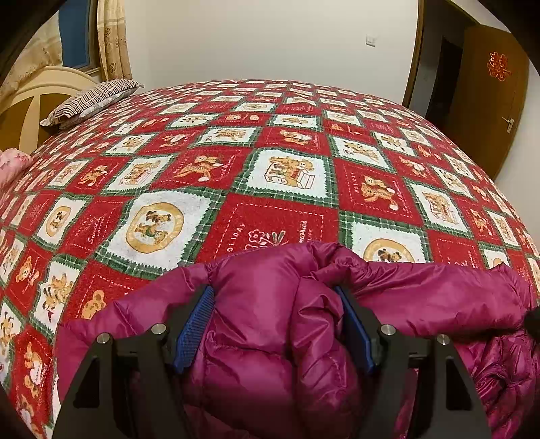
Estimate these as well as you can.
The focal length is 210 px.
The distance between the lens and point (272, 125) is 30.3 centimeters.
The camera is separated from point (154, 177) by 19.8 centimeters.
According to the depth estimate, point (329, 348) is 8.0 centimeters from the camera.
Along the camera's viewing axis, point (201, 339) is 8.4 centimeters out.
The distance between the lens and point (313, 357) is 7.6 centimeters.
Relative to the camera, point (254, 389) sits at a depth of 7.1 centimeters.
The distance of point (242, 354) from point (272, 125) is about 31.7 centimeters.
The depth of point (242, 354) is 8.2 centimeters.
